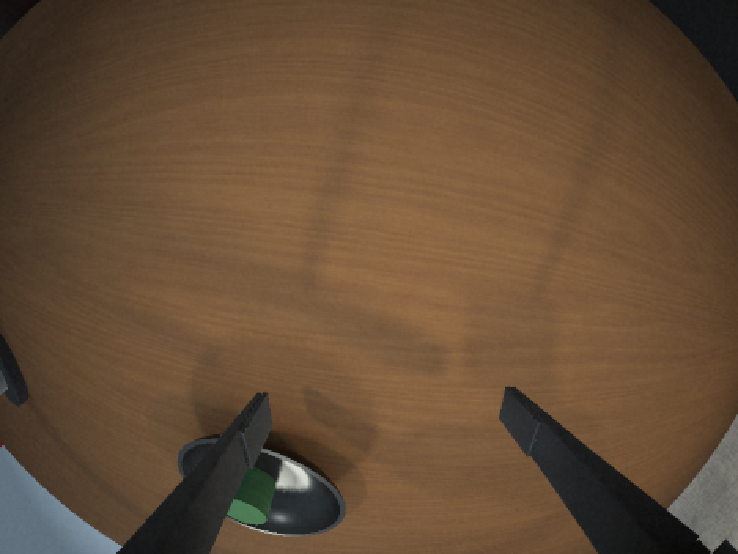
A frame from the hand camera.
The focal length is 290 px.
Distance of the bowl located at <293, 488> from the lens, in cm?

That's 13.9 cm.

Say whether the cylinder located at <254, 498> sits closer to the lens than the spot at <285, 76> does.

no

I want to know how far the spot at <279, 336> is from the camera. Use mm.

Approximately 117 mm.

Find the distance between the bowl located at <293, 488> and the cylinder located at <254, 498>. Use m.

I'd say 0.030 m.

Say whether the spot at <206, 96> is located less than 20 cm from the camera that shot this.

yes

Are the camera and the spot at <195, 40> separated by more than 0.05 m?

yes

